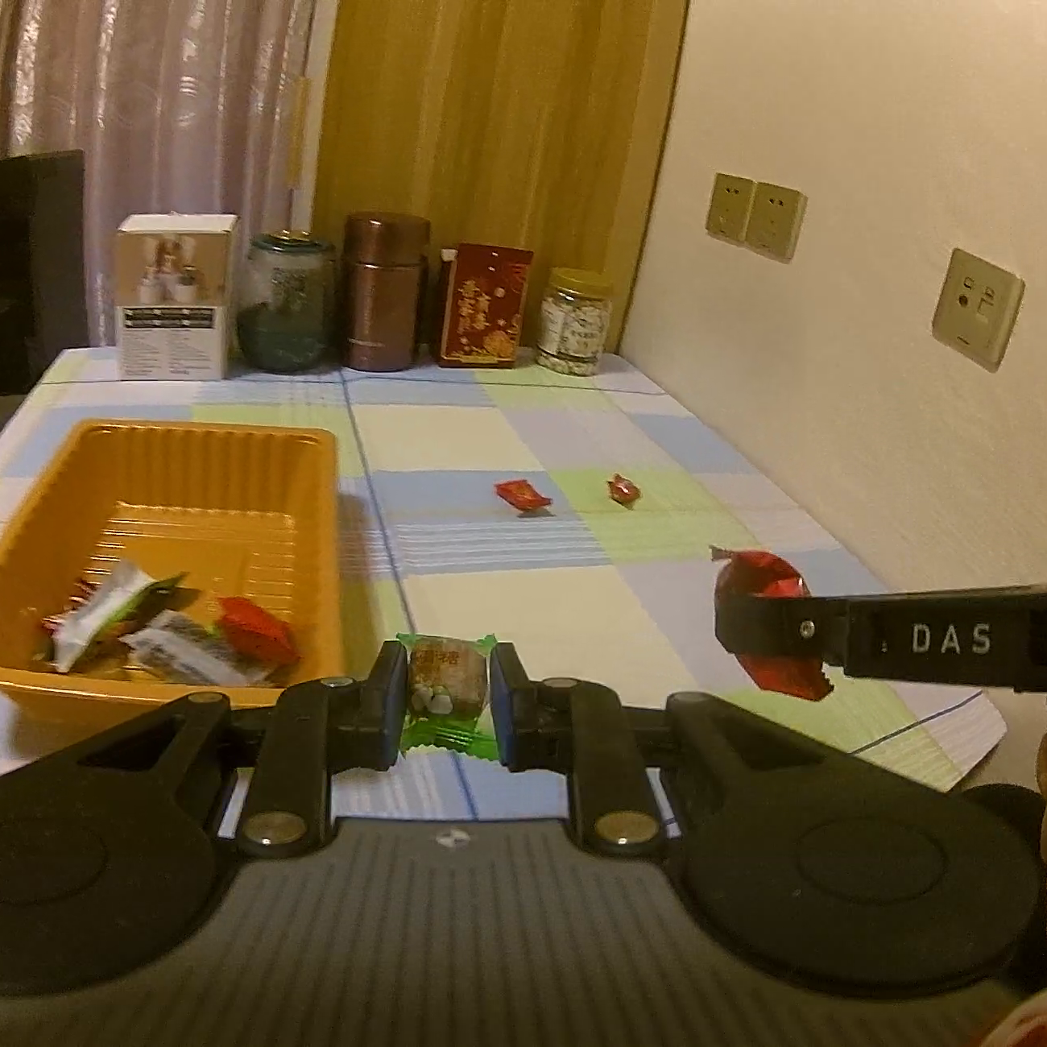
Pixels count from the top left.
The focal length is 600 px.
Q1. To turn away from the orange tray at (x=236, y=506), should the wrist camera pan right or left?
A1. right

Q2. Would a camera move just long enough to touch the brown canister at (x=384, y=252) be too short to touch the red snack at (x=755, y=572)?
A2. no

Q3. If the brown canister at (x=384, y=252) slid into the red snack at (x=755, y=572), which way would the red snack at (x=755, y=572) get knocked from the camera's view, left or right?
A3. right

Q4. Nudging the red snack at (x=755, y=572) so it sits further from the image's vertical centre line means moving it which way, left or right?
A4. right

